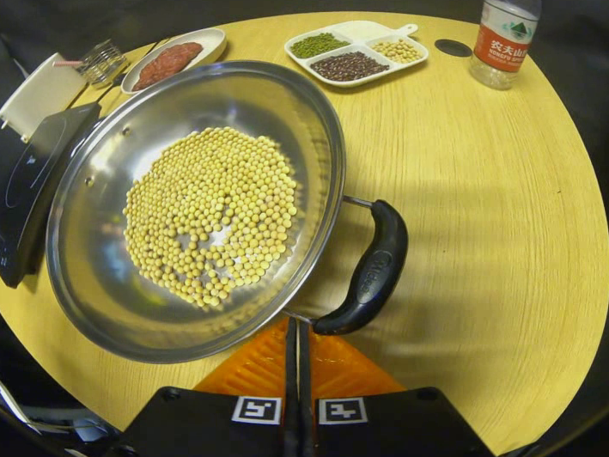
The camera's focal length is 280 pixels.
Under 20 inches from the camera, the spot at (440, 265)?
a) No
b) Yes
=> b
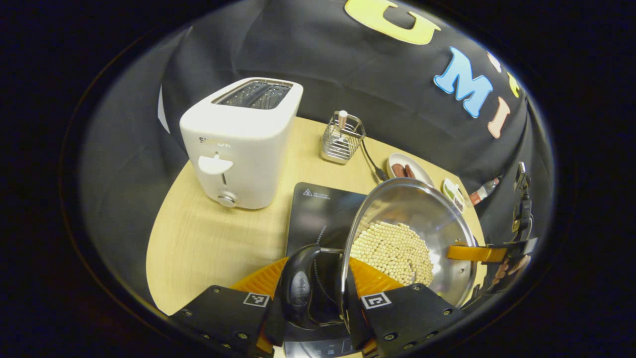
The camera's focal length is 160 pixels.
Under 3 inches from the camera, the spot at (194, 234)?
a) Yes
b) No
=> b
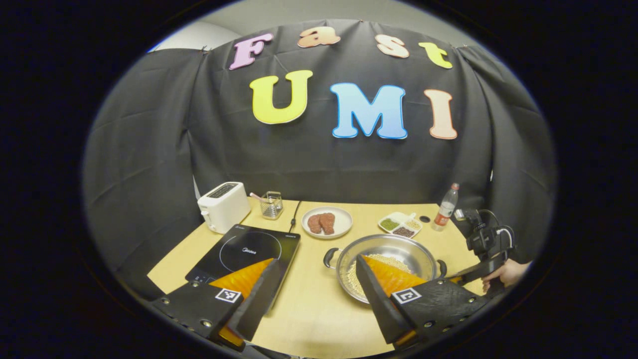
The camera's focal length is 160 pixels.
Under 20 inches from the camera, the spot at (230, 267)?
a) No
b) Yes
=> b
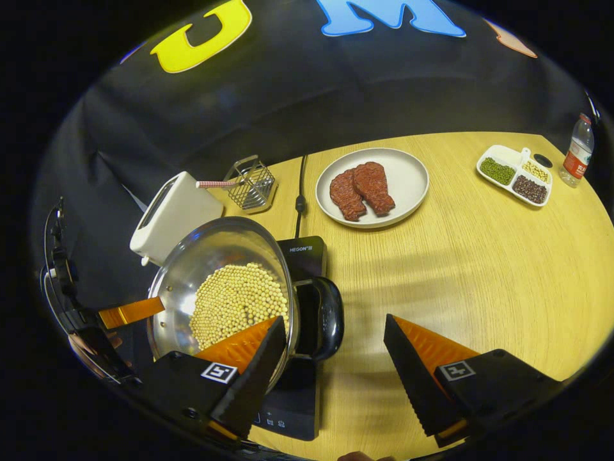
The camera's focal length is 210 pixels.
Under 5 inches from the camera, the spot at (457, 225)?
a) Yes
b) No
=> b
